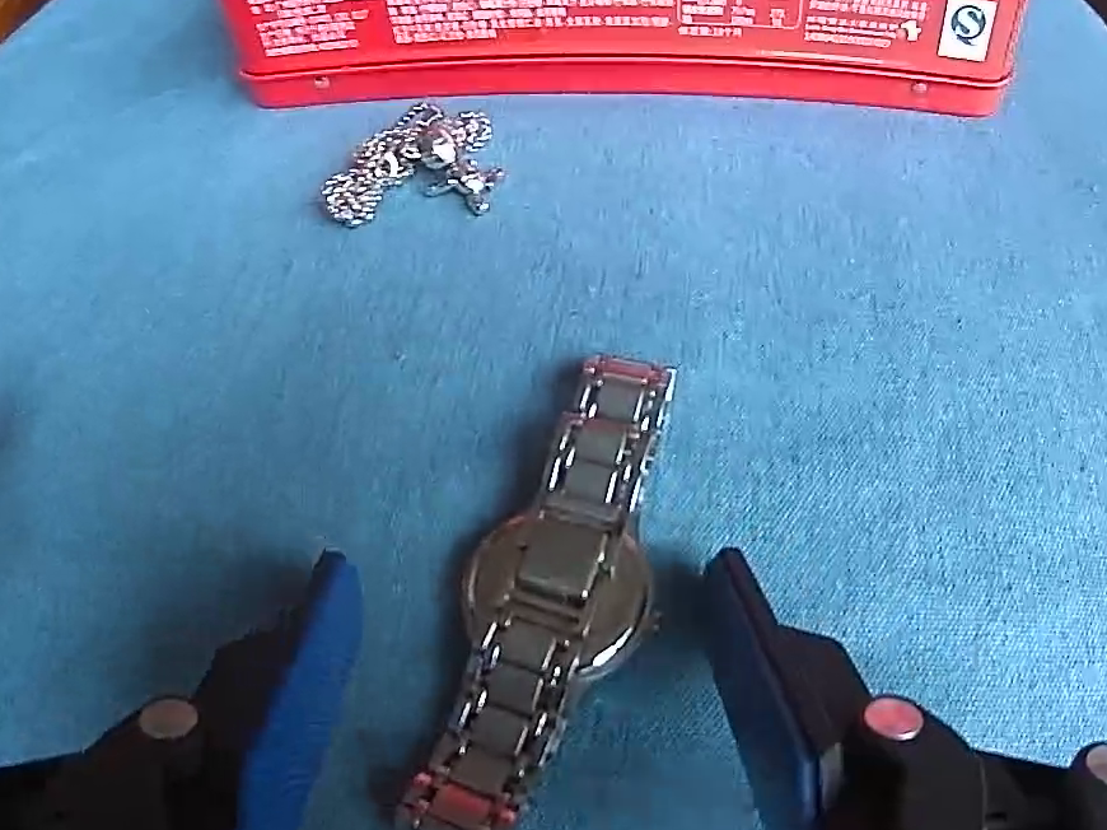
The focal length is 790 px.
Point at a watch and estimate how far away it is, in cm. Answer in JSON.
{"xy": [554, 600], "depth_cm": 11.9}
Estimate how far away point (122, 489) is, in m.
0.150
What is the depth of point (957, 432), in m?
0.137
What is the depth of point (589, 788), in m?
0.107
